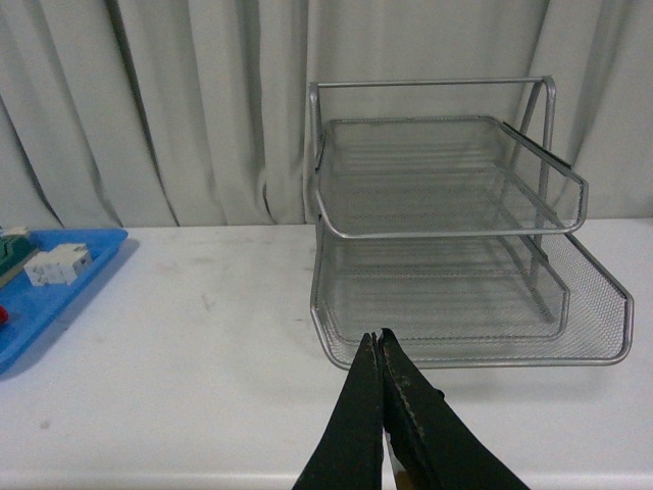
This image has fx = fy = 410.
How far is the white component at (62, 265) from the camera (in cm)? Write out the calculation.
Actual size ≈ 9.2 cm
Endpoints: (29, 278), (89, 255)
Apparent size = √((89 − 29)² + (278 − 255)²) = 64 px
Depth = focal length × actual size ÷ apparent size = 410 × 9.2 ÷ 64 = 58.9 cm
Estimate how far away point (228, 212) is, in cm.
71.2
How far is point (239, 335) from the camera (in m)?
0.503
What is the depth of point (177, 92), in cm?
59.7
